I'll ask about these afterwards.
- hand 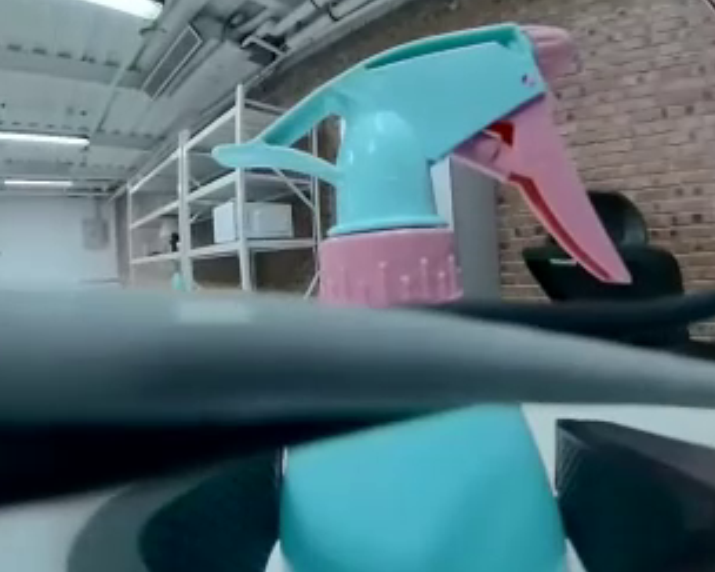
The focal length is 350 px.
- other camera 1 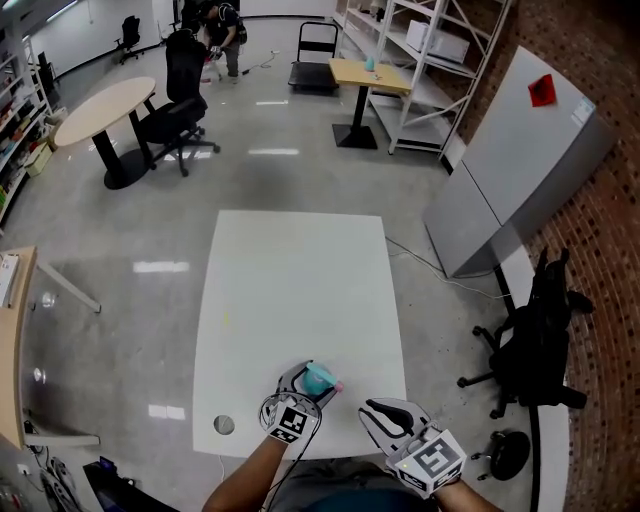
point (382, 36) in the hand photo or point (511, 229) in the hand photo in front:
point (511, 229) in the hand photo
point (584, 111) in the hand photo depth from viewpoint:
1.29 m
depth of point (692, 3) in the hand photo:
0.83 m
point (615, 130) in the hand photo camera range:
1.21 m
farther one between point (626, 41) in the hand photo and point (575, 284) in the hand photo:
point (626, 41) in the hand photo
